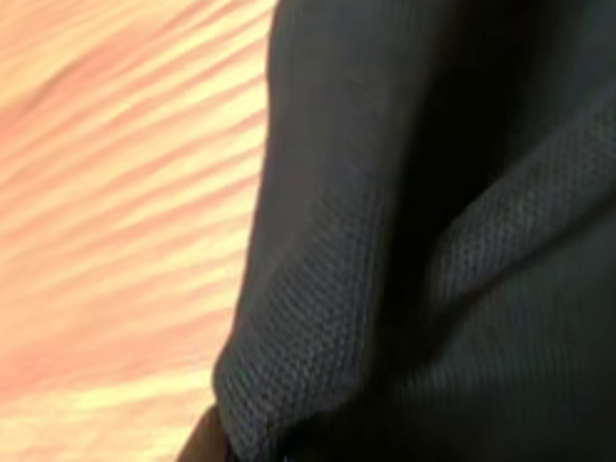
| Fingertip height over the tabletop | 6 inches. |
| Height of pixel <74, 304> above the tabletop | 0 inches. |
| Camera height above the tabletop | 9 inches. |
